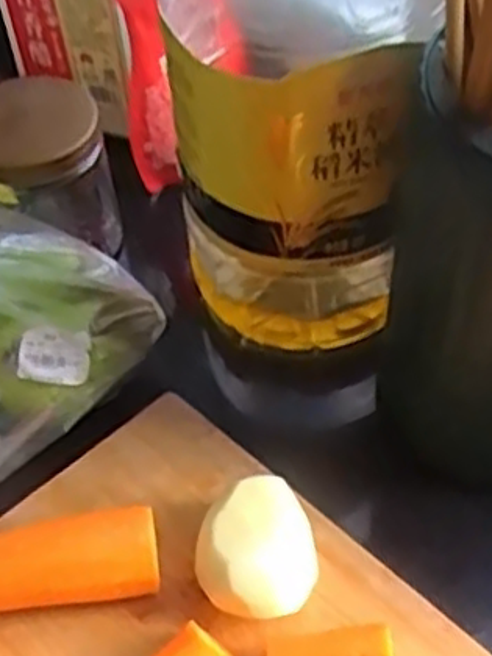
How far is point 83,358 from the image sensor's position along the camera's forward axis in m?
0.515

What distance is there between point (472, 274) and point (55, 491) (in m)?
0.246

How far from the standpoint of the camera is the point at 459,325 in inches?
17.47

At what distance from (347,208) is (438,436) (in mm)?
128

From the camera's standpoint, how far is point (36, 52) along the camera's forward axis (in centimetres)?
70.5

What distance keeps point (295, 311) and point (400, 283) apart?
0.268ft

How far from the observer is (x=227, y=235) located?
0.555m

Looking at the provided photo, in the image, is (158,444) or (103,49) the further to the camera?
(103,49)

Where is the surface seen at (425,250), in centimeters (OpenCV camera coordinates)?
(8.9, -3.7, 47.7)

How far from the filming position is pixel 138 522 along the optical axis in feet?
1.455

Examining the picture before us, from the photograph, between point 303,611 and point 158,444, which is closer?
point 303,611

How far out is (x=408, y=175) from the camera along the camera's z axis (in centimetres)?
49.3

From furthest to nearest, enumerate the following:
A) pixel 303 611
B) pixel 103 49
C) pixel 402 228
pixel 103 49 → pixel 402 228 → pixel 303 611

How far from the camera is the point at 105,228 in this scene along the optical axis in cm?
65.2

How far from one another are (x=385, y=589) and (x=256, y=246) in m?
0.205

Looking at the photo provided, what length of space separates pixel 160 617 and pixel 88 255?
225 millimetres

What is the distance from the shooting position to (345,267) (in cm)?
53.2

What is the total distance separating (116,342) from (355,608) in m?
0.197

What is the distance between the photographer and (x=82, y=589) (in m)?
0.432

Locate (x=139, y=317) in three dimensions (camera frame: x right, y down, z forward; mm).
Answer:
(-60, -4, 540)

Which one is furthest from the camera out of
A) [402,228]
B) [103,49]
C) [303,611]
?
[103,49]

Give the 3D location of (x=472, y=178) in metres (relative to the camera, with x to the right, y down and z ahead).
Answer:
(0.094, -0.060, 0.405)
